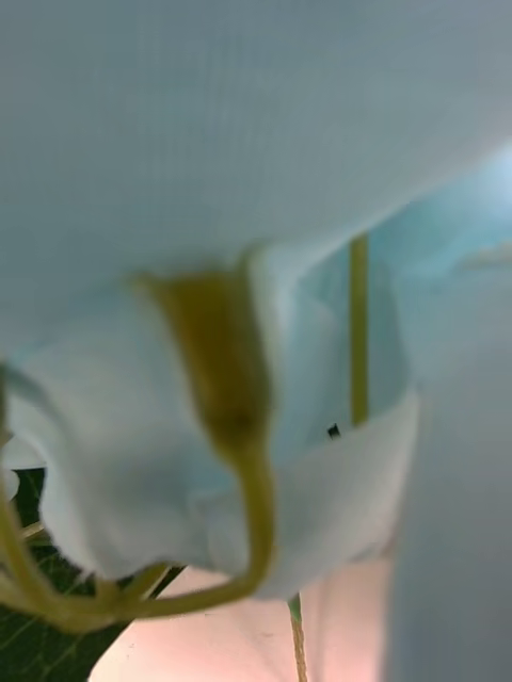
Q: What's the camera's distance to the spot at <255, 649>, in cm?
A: 15.2
